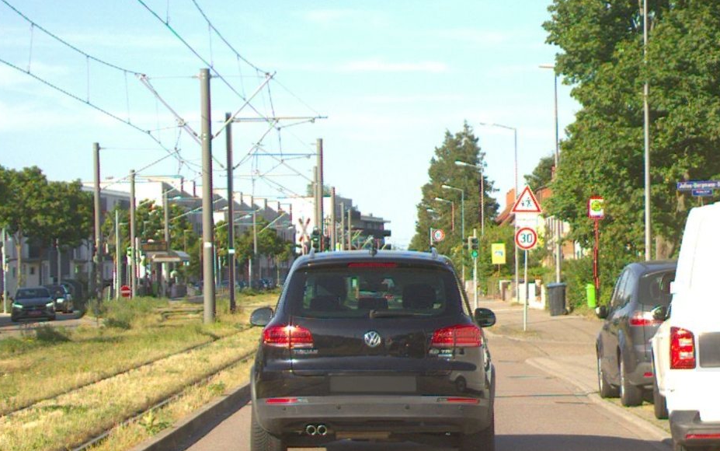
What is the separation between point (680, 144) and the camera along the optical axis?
66.7 m

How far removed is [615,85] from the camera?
67937 mm

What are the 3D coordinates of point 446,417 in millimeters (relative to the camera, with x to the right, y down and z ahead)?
(617, 1365, 19014)

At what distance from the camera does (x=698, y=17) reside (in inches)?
2495

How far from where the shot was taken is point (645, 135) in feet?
219

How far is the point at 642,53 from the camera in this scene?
219 ft

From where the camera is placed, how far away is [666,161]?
226ft

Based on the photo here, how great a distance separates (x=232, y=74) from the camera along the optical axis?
243 ft

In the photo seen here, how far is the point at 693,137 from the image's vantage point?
66545mm

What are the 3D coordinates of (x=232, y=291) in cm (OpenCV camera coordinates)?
(-353, 183, 7383)

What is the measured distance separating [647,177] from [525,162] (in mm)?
3257

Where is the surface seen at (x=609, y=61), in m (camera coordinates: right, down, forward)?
(6.36, -4.14, 67.84)

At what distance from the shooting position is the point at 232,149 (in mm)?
74007
